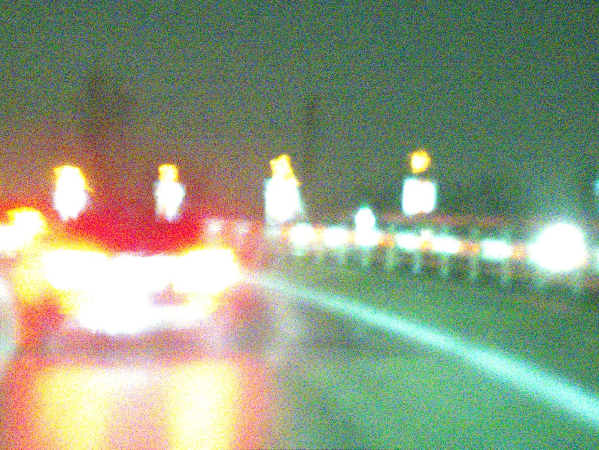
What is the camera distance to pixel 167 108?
130 feet

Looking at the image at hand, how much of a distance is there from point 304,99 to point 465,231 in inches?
436

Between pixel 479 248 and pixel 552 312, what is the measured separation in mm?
5364

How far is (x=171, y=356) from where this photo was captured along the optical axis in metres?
11.9

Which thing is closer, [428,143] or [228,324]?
[228,324]

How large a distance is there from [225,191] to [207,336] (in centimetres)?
2806

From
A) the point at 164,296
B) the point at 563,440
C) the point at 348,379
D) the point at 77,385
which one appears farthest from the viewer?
the point at 164,296

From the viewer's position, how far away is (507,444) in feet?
25.7

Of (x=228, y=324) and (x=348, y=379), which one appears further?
(x=228, y=324)

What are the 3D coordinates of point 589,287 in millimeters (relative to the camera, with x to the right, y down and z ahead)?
(4243, 906, 18710)

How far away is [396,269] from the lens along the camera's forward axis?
2517 centimetres

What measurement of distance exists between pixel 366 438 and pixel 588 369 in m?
3.93

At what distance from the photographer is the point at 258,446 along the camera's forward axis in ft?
25.0

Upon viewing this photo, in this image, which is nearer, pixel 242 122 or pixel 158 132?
pixel 242 122

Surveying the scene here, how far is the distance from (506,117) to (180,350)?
14.1m

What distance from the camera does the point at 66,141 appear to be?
46.4 m

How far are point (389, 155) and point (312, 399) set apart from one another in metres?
16.2

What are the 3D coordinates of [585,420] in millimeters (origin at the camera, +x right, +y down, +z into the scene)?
(1944, 1320, 8706)

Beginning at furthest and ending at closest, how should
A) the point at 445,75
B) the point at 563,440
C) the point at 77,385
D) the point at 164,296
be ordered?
the point at 445,75 → the point at 164,296 → the point at 77,385 → the point at 563,440

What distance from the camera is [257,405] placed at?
30.1 feet

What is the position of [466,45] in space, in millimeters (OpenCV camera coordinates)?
(3210, -3419, 24624)

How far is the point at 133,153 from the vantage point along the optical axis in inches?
1839

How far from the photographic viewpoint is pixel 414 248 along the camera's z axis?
25026 mm
